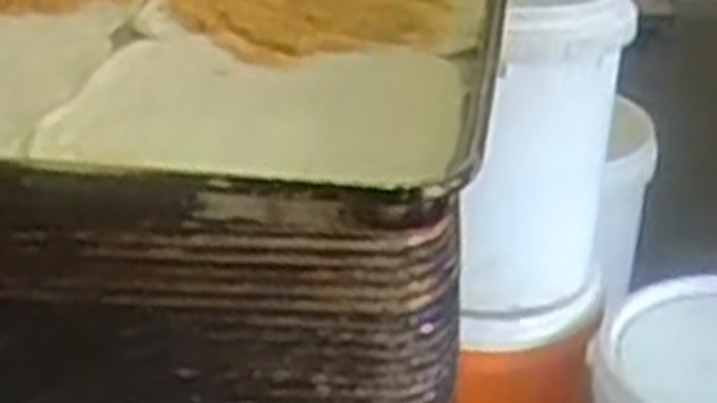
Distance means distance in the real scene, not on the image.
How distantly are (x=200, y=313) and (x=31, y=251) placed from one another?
0.089 meters

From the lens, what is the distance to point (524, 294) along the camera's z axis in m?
2.178

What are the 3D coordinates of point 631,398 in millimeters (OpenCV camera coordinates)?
(303, 218, 1614)

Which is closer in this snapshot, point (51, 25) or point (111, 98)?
point (111, 98)

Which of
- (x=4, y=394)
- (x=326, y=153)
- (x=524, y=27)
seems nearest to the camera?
(x=326, y=153)

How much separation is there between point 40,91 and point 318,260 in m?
0.162

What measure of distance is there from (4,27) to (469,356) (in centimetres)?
97.3

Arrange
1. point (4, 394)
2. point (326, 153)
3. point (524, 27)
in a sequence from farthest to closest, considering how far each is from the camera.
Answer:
point (524, 27) → point (4, 394) → point (326, 153)

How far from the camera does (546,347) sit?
65.51 inches

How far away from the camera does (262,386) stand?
2.388ft

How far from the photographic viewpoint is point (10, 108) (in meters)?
0.677

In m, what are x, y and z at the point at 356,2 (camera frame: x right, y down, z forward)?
(-0.001, -0.116, 0.823)

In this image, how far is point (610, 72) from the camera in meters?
1.721

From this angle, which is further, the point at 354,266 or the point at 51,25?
the point at 51,25

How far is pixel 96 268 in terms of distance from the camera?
0.692m

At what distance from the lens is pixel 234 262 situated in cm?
68.8

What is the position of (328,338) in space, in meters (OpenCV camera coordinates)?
(-0.015, 0.068, 0.709)

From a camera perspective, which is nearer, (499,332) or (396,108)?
(396,108)

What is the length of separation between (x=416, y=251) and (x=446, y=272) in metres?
0.029

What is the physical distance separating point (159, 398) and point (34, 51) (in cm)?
19.4

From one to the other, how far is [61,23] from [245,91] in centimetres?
13.5

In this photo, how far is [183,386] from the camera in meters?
0.732

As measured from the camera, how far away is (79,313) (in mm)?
709
